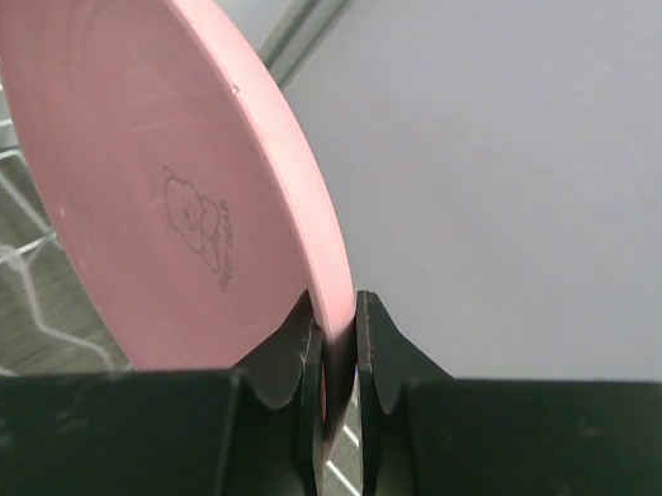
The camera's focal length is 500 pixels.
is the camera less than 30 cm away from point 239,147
Yes
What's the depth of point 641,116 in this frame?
Approximately 31.2 cm
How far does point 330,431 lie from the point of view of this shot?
Approximately 11.7 cm
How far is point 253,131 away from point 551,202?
Approximately 32.1 cm
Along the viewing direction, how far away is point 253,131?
Approximately 10.2 cm
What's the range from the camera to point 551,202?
Approximately 36.7 cm
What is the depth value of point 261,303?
Approximately 17.8 cm
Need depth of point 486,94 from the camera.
Approximately 36.6 cm
